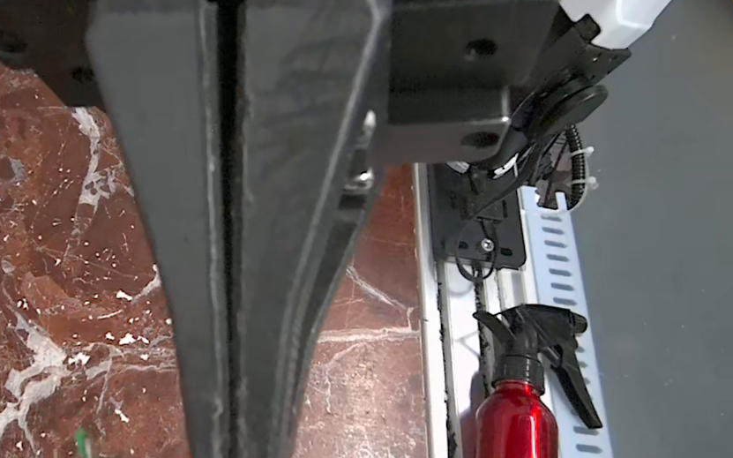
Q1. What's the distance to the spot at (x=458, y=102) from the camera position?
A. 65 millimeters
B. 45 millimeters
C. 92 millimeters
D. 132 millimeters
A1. D.

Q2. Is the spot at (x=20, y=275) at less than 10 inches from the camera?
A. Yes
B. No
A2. B.

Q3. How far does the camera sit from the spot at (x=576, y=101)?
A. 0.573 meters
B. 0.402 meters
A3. B.

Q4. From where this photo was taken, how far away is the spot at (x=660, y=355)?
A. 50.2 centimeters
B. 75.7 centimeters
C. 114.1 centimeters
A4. A.

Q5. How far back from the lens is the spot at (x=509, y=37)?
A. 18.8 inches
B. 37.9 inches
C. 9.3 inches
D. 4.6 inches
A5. D.

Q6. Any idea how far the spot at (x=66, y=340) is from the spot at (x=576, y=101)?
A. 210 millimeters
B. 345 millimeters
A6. B.

